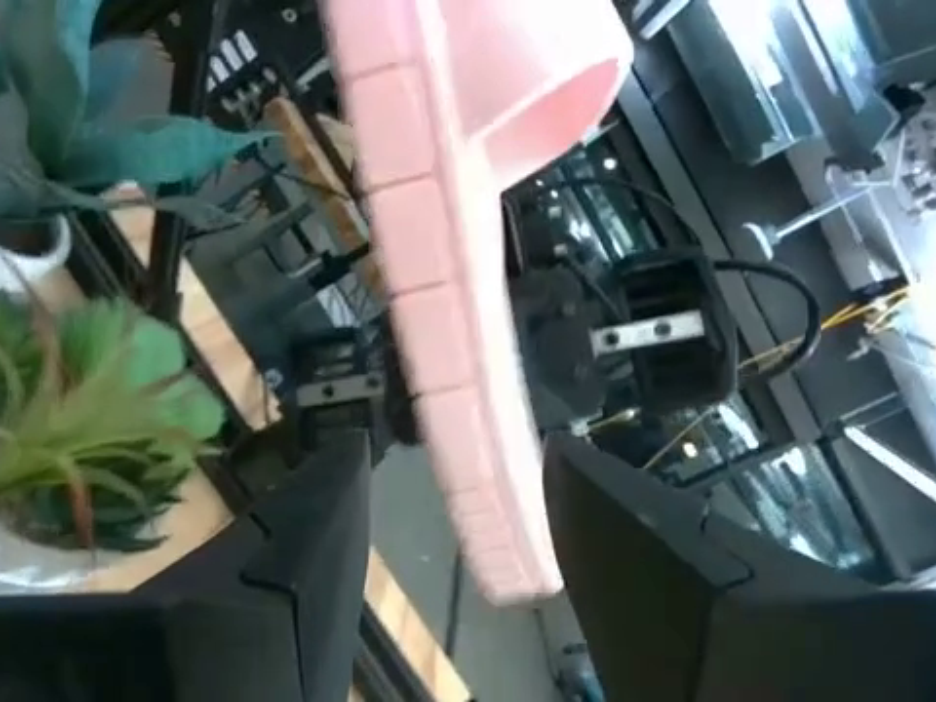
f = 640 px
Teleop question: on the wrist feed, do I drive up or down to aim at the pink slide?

up

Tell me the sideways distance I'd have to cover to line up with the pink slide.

0.4 centimeters right

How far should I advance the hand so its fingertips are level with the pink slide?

about 5.0 centimeters

